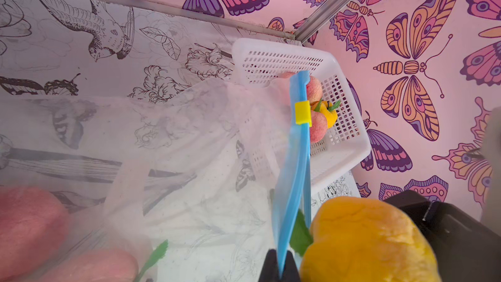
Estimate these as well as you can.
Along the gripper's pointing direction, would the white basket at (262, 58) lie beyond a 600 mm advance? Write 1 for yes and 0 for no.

0

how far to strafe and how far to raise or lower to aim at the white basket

Relative to where the gripper currently aims, the white basket lies 34 mm to the left and 39 mm up.

